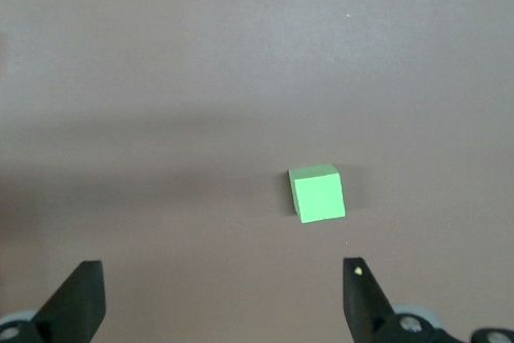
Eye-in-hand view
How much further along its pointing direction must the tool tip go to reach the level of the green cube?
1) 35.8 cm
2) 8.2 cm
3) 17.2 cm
1
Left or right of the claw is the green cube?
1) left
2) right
2
